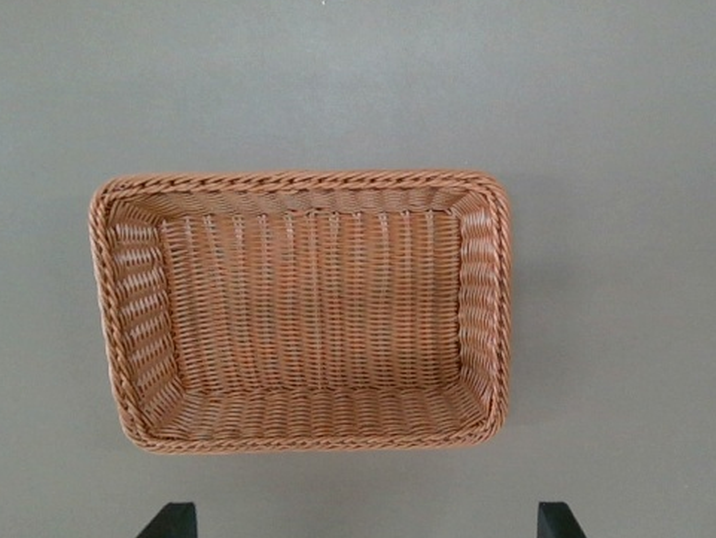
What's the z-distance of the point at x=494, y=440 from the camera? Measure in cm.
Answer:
57.6
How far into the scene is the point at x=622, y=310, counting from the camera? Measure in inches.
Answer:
21.5
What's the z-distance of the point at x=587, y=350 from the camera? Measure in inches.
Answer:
21.9
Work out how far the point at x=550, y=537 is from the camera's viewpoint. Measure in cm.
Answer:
12.9
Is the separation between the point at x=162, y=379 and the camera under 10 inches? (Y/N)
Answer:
N
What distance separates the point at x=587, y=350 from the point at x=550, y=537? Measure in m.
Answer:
0.465
